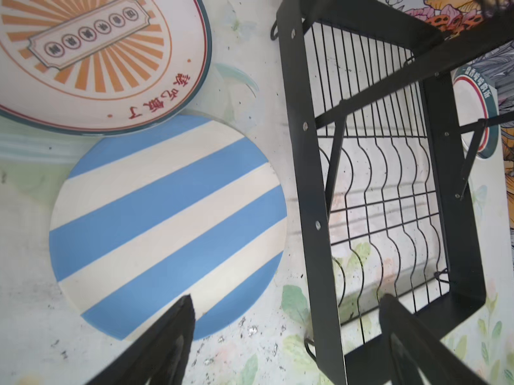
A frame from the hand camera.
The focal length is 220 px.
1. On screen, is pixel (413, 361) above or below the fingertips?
below
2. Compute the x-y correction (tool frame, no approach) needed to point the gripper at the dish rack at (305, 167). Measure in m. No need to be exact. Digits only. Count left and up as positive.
-0.02, +0.00
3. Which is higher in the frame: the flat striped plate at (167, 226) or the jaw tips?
the flat striped plate at (167, 226)
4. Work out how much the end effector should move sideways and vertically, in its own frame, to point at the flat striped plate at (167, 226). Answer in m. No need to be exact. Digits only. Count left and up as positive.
+0.11, -0.04
